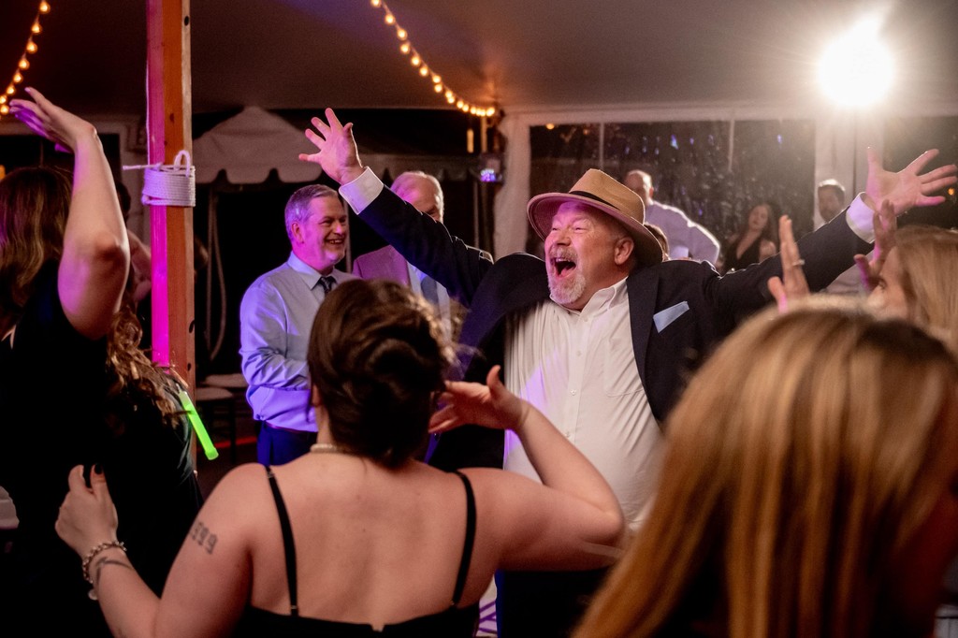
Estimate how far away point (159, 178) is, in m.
2.609
